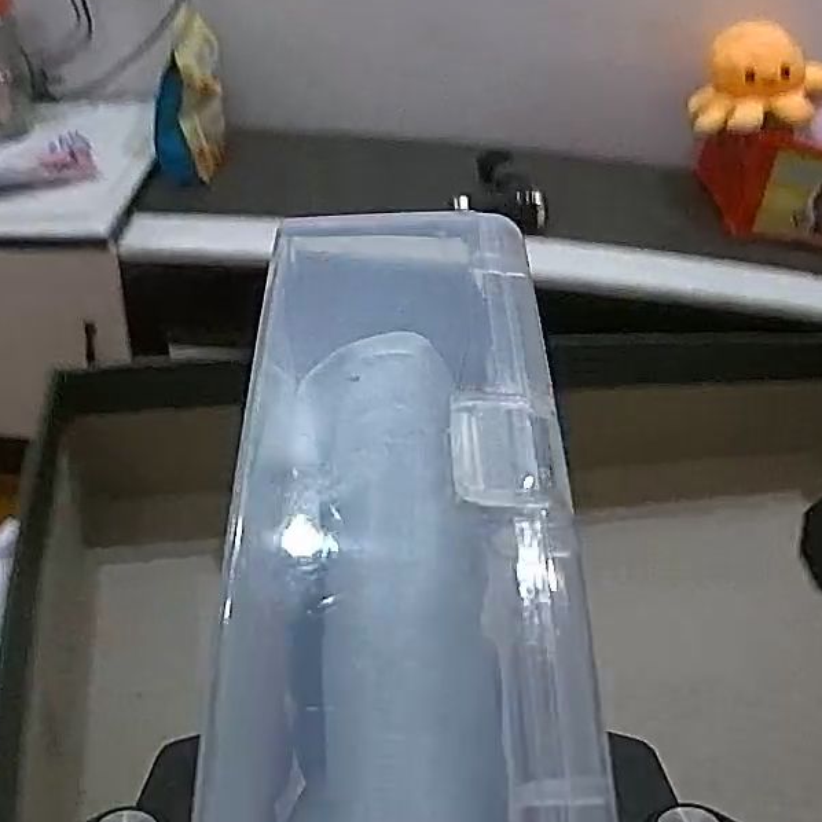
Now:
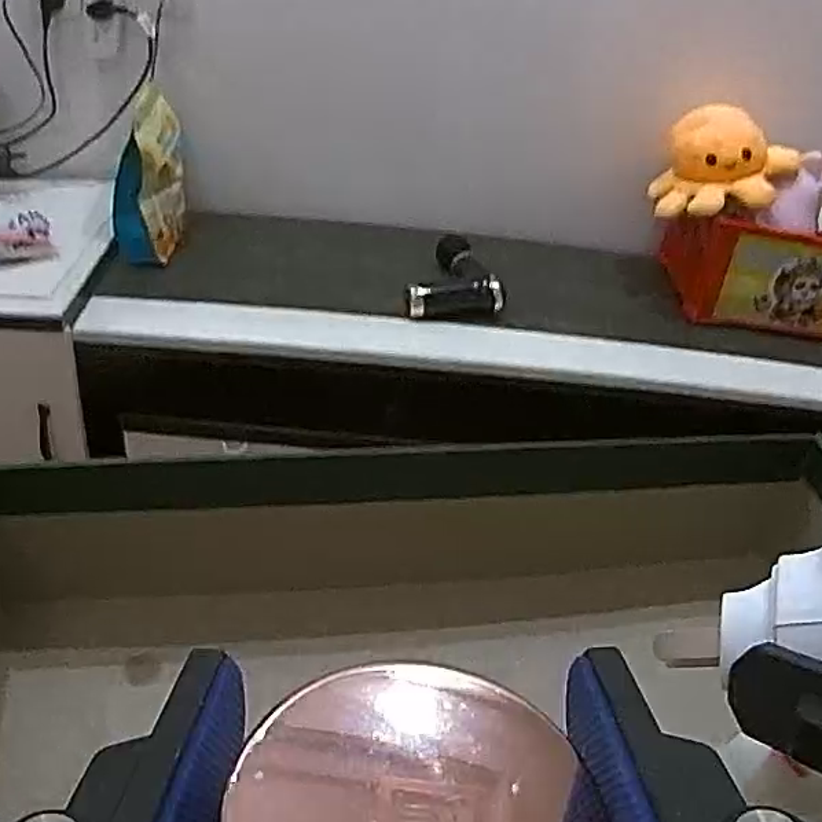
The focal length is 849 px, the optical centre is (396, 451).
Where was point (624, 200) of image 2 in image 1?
[663, 115]
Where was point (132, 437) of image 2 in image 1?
[179, 351]
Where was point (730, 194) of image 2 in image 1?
[769, 110]
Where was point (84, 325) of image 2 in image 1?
[129, 243]
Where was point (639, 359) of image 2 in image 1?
[681, 271]
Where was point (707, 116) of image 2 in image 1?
[746, 31]
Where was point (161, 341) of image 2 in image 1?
[208, 256]
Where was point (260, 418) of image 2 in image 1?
hidden
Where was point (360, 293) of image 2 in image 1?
[405, 206]
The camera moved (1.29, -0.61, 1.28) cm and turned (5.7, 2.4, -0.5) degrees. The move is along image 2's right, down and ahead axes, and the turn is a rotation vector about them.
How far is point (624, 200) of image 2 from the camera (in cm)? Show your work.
Match in image 1: (663, 115)
Lens distortion: too large to triangulate
Depth ≈ 122.3 cm
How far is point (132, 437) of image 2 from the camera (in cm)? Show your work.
Match in image 1: (179, 351)
Lens distortion: too large to triangulate
Depth ≈ 104.1 cm
